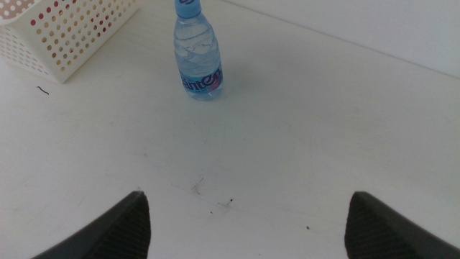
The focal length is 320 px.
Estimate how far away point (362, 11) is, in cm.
52.6
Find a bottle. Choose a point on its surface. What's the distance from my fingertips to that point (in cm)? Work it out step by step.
Where the fingertips would meet: pixel (245, 218), depth ≈ 11.9 cm
Bottle: pixel (195, 40), depth ≈ 43.9 cm
Ahead = object depth - fingertip depth = 43.9 - 11.9 = 32.0 cm
Right of the fingertips ≈ -4.7 cm
Down from the fingertips ≈ -15.4 cm
Straight-line distance = sqrt(ahead^2 + right^2 + down^2) = sqrt(32.0^2 + (-4.7)^2 + (-15.4)^2) = 35.8 cm
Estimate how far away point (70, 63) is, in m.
0.55
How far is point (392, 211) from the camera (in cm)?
9.9
